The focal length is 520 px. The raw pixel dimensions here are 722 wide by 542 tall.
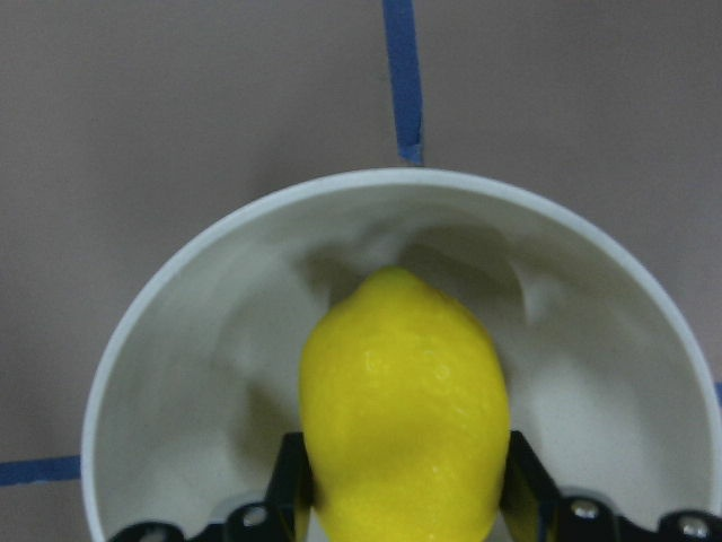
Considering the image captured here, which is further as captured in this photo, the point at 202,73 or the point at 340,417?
the point at 202,73

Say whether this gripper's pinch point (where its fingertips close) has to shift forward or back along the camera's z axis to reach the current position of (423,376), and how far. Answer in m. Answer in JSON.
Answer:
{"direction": "back", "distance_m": 0.037}

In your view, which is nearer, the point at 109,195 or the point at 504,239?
the point at 504,239

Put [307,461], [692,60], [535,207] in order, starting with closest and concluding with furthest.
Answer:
[535,207] → [307,461] → [692,60]

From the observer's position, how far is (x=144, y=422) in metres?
0.141

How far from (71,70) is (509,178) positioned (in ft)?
0.504

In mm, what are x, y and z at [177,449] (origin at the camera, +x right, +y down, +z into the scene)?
(-55, 53, 154)

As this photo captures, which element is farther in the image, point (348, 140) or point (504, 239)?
point (348, 140)

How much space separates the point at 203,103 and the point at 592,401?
0.160 metres

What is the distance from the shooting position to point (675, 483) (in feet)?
0.433

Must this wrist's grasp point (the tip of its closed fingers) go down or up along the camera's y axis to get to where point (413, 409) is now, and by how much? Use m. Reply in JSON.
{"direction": "up", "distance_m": 0.026}

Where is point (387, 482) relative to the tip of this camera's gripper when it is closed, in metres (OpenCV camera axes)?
(-0.006, -0.009, -0.040)

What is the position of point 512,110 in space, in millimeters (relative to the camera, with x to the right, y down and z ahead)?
(50, -54, 175)

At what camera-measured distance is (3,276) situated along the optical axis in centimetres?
19.1

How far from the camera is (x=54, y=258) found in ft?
0.622

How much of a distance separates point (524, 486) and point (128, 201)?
15.5 centimetres

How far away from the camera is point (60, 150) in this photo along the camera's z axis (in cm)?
18.3

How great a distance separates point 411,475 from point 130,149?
14.2 centimetres

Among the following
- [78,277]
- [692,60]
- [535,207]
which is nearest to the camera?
[535,207]

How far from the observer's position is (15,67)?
17.9 centimetres

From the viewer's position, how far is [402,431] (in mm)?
121

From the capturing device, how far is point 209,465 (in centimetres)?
16.3

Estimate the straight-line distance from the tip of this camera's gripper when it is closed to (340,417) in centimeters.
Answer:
4.6

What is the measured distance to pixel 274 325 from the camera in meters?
0.179

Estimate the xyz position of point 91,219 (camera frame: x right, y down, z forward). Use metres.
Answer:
(-0.097, -0.018, 0.187)

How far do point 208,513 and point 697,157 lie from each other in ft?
0.637

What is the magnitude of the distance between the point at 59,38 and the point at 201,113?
0.054 metres
